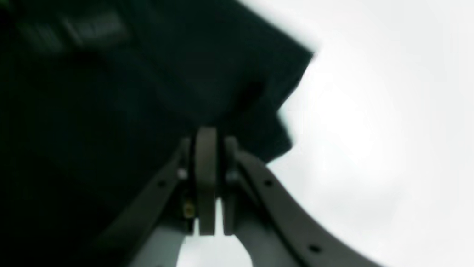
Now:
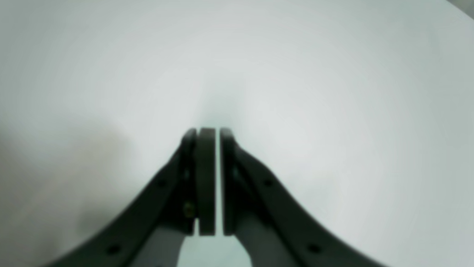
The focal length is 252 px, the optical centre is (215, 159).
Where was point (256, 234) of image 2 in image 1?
on the gripper
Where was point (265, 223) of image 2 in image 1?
on the gripper
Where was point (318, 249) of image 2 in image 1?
on the gripper
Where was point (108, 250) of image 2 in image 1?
on the gripper
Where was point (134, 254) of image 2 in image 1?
on the gripper
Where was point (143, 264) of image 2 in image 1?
on the gripper
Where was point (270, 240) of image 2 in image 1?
on the gripper
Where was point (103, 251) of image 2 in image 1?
on the gripper
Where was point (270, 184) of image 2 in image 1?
on the gripper
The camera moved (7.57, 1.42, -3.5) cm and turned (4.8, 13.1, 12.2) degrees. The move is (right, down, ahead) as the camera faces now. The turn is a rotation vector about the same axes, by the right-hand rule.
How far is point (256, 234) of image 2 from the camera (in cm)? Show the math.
Same point in image 1: it moves with the camera, so can't triangulate
Depth ≈ 8.2 cm
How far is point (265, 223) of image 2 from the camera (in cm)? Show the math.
Same point in image 1: it moves with the camera, so can't triangulate
Depth ≈ 7.2 cm
